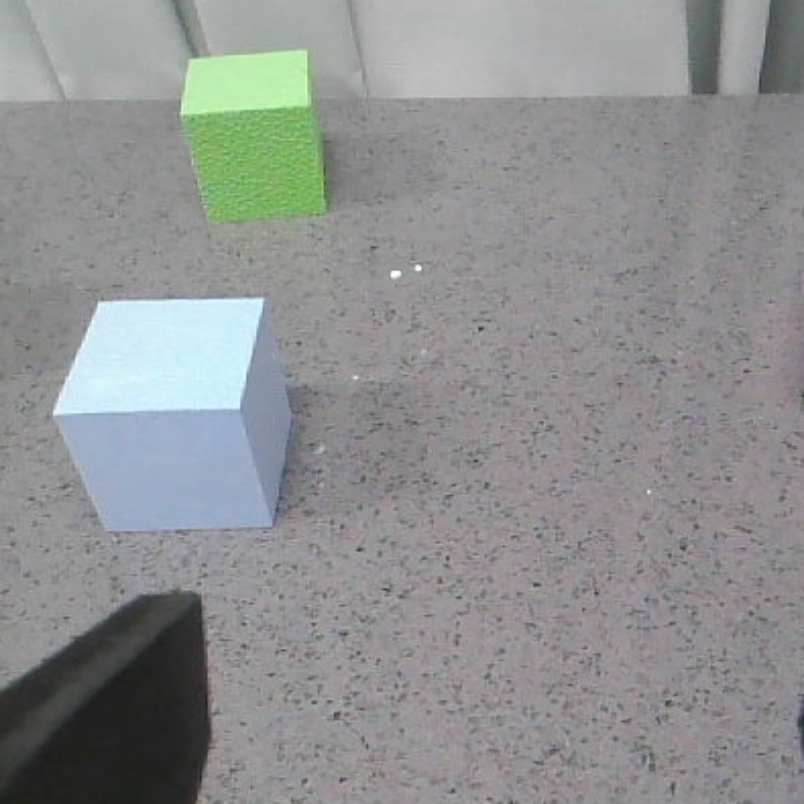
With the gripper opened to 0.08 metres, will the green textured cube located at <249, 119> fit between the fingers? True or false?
True.

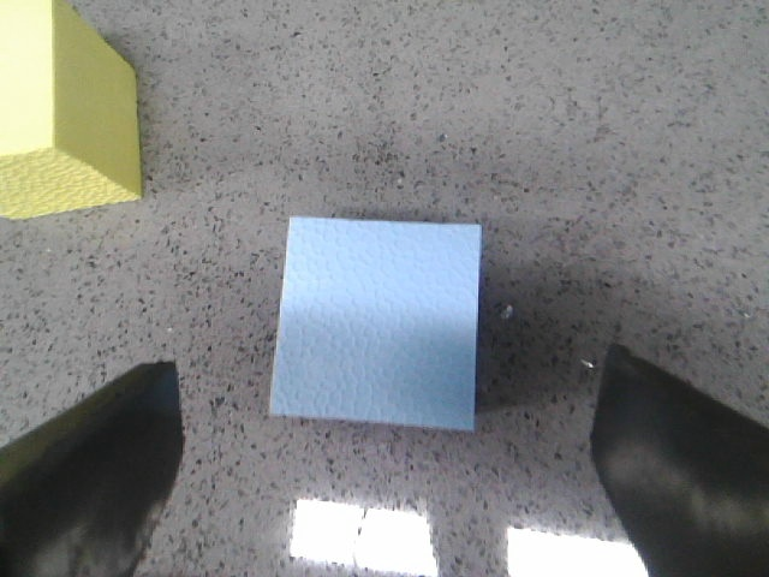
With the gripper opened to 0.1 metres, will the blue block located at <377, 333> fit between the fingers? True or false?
True.

